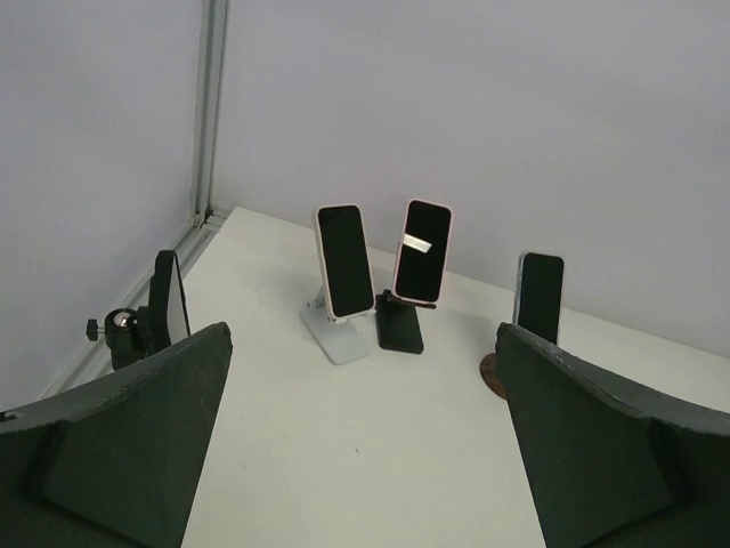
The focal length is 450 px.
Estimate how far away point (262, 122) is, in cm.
74.5
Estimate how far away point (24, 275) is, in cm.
42.7
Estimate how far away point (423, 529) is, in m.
0.478
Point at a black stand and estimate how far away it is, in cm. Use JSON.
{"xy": [399, 325], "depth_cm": 70.0}
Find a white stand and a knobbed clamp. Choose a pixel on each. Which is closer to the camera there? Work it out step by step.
White stand: at (334, 337), depth ≈ 64.5 cm
Knobbed clamp: at (169, 299), depth ≈ 31.0 cm
Comparison: 31.0 < 64.5
Closer to the camera: knobbed clamp
